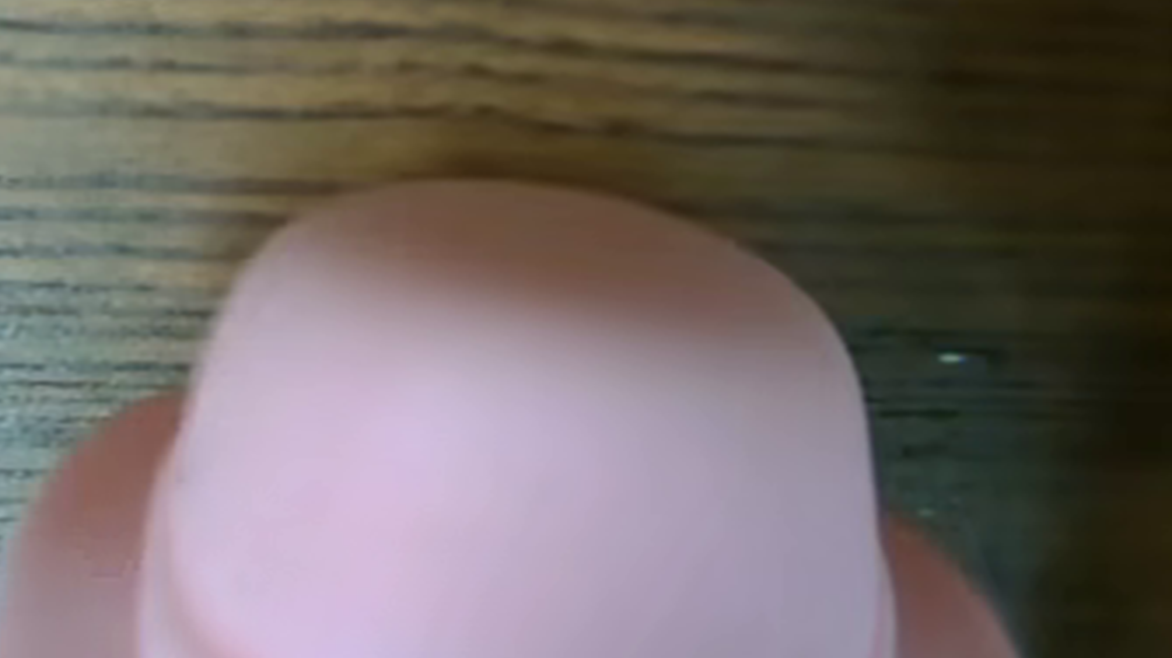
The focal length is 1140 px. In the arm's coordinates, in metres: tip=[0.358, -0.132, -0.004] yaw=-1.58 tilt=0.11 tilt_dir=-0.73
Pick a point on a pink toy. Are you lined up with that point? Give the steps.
Pink toy: at (453, 589)
Going straight down, the gripper lands at: (494, 554)
Offset right in the picture ≈ -0.004 m
Offset up in the picture ≈ 0.028 m (as if seen from straight overhead; perspective puts the point's pixel below the landing spot)
Picture right, in the arm's axes = (cos(yaw), sin(yaw)) = (cos(-1.58), sin(-1.58)) = (-0.009, -1.000)
Picture up, in the arm's axes = (-sin(yaw), cos(yaw)) = (1.000, -0.009)
Move = offset right × picture right + offset up × picture up = -0.004 × (-0.009, -1.000) + 0.028 × (1.000, -0.009) = (0.028, 0.004) m
Target = tip + move = (0.358, -0.132) + (0.028, 0.004) = (0.386, -0.128) m
Distance to move = √(0.028² + 0.004²) = 0.028 m
Lined up (within 0.02 m)? 0.028 ≥ 0.02, so no
